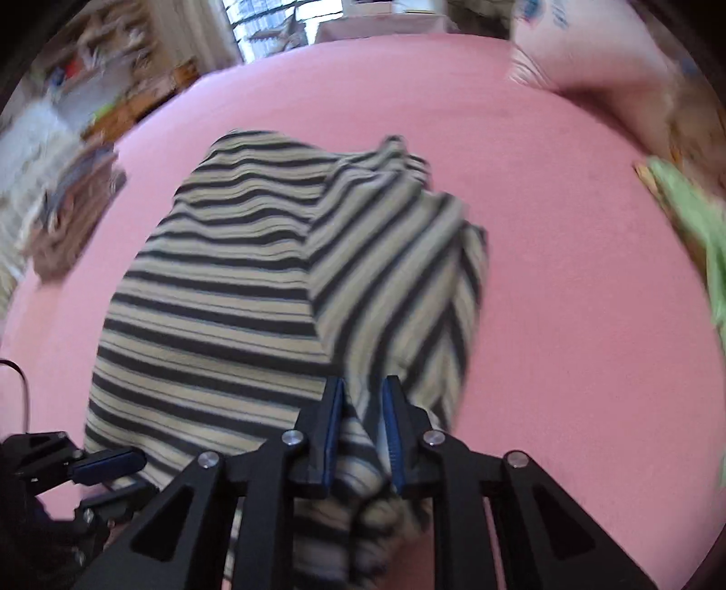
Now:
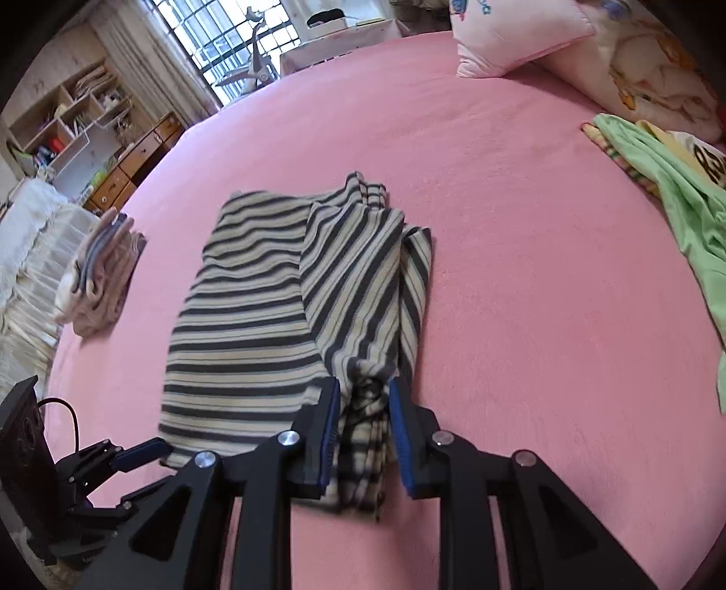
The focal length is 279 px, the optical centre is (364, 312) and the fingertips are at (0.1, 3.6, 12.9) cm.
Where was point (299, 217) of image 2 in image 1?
[315, 172]
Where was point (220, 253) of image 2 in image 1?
[197, 199]
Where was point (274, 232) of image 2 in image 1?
[277, 184]
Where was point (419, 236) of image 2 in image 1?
[471, 234]
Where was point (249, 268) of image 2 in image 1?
[233, 227]
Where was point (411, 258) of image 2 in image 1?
[459, 258]
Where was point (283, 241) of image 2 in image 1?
[288, 199]
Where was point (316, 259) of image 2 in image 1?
[336, 235]
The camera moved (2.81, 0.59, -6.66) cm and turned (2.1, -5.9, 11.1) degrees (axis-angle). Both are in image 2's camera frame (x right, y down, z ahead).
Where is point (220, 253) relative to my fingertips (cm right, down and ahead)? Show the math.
Same point in image 1: (197, 199)
Lens distortion: too large to triangulate
Estimated depth ~ 27.0 cm
Right of the camera ~ -15.7 cm
Down from the camera ~ -6.5 cm
From the fingertips = (right, down, depth) - fingertips = (-15.7, -6.5, 27.0) - (0.1, 3.6, 12.9) = (-15.8, -10.1, 14.1) cm
Would closing now pinch that exact spot? no
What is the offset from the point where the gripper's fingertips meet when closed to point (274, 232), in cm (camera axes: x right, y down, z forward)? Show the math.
Same point in image 1: (277, 184)
Lens distortion: too large to triangulate
Estimated depth ~ 26.7 cm
Right of the camera ~ -9.2 cm
Down from the camera ~ -8.3 cm
From the fingertips = (right, down, depth) - fingertips = (-9.2, -8.3, 26.7) - (0.1, 3.6, 12.9) = (-9.3, -11.9, 13.8) cm
Would closing now pinch that exact spot? no
